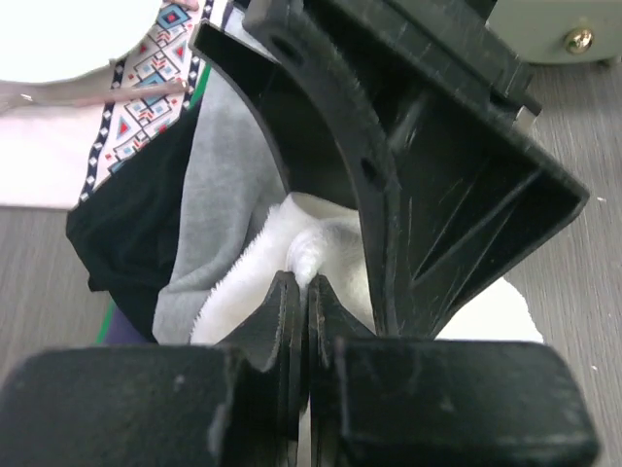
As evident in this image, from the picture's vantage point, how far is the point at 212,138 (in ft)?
0.788

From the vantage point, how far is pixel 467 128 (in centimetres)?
9.9

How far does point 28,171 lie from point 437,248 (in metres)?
0.402

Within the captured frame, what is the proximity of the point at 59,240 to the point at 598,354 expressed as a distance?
490 millimetres

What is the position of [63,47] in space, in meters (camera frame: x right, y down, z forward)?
(-0.243, -0.185, 0.370)

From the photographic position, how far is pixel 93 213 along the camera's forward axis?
23.6cm

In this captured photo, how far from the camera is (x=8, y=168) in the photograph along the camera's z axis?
0.363 meters

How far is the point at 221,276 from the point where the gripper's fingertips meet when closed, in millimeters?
78

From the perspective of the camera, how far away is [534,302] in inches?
13.25

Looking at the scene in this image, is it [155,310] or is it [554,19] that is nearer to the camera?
[155,310]

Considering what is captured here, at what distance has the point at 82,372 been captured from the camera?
3.3 centimetres

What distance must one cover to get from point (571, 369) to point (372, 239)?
0.317 m

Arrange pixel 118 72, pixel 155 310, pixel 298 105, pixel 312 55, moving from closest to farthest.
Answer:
pixel 312 55, pixel 298 105, pixel 155 310, pixel 118 72

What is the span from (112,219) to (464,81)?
8.42 inches

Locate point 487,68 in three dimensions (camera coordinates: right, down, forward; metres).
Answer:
(0.046, -0.044, 0.100)

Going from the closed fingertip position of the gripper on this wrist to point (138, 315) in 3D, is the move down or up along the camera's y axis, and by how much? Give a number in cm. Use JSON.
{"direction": "down", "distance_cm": 3.0}

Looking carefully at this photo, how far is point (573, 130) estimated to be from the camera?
38.7 centimetres

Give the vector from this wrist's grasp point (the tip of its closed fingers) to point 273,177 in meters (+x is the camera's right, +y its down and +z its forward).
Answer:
(-0.020, -0.054, 0.085)

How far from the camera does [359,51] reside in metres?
0.083

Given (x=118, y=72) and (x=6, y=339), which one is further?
(x=118, y=72)

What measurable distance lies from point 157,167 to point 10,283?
21.2cm

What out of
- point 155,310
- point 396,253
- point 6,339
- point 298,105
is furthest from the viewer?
point 6,339

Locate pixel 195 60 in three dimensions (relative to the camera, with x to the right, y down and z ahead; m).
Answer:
(-0.124, -0.186, 0.404)

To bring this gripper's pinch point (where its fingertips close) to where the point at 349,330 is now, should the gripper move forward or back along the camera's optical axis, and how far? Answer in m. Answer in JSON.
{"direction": "back", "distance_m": 0.059}

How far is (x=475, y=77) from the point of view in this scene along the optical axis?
0.096 metres

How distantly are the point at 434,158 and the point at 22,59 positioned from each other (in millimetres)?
423

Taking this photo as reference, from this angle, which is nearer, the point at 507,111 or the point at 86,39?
the point at 507,111
